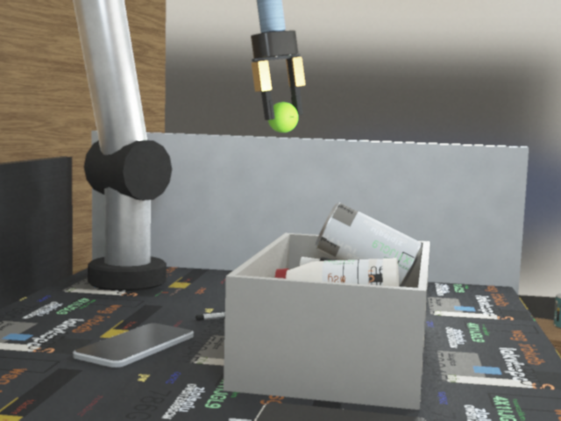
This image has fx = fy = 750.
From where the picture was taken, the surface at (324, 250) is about 93cm away.
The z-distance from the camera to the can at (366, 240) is 91cm.
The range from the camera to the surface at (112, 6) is 113cm.
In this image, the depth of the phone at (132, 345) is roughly 89cm.
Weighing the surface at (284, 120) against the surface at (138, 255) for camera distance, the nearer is the surface at (138, 255).
